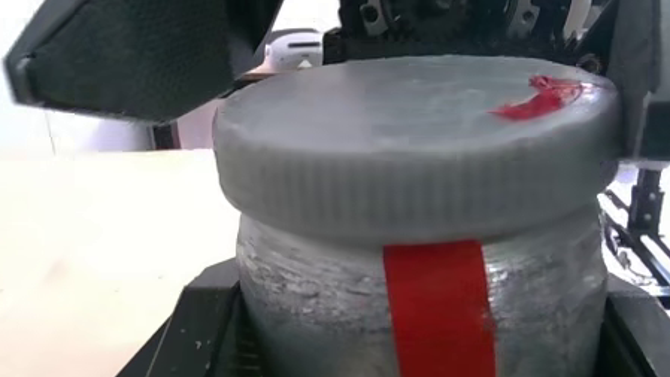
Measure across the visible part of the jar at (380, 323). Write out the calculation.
Physical size ≈ 4.1 cm
Edges: (252, 323), (599, 323)
Size in the image = 599 − 252 = 347 px
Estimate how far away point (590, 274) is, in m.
0.066
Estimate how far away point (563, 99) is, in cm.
6.4
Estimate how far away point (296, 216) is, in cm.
6.0
